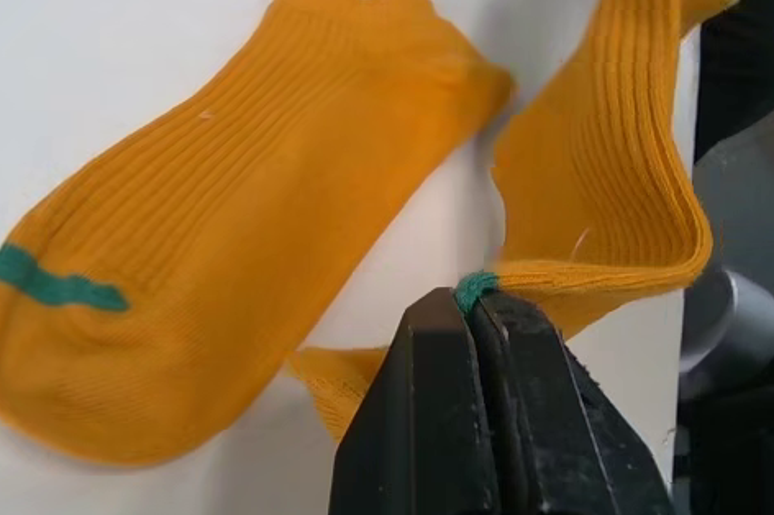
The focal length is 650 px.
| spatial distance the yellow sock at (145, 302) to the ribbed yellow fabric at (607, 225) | 11.0 cm |
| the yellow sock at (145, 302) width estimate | 7.5 cm |
